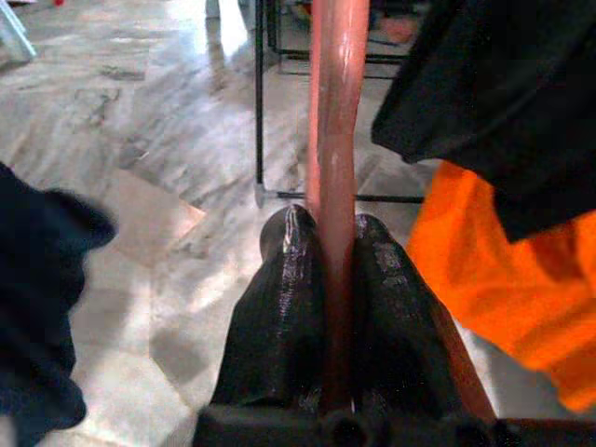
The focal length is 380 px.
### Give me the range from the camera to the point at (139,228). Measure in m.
Roughly 0.929 metres.

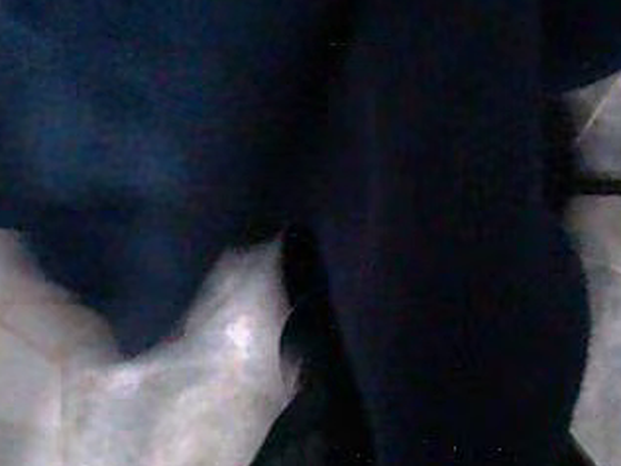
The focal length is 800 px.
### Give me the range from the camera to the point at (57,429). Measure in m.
Roughly 0.777 metres.

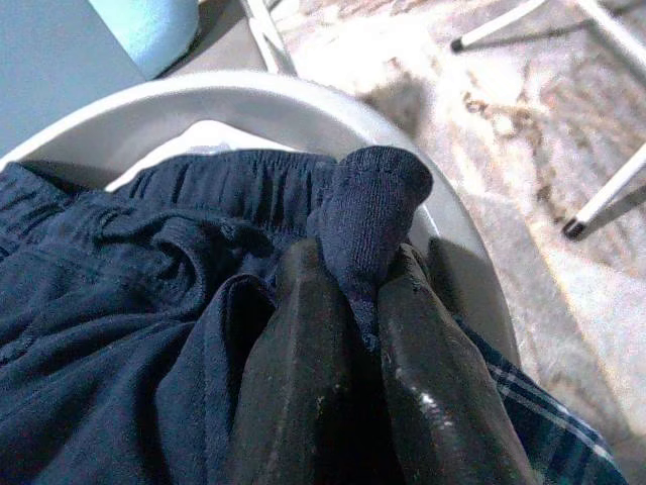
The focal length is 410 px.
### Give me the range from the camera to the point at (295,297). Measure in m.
Roughly 0.069 metres.

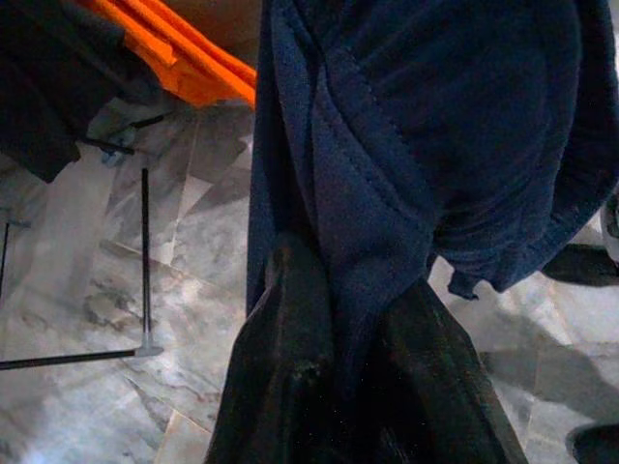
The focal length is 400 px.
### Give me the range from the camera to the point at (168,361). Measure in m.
Roughly 0.942 metres.

